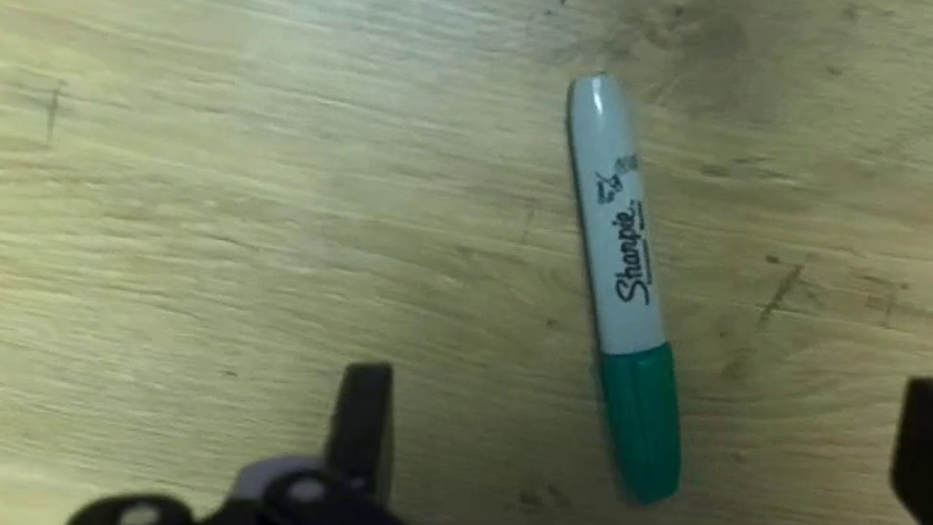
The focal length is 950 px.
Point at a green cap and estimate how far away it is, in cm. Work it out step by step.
Location: (639, 376)
Edges: (611, 430), (678, 419)
Apparent span = sqrt((678 - 611)^2 + (430 - 419)^2) = 68 px
Real span ≈ 2.2 cm
Depth = focal length * real span / apparent span = 950 * 2.2 / 68 = 30.7 cm
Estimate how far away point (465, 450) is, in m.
0.320
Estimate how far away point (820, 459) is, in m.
0.323
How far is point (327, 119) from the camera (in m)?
0.296
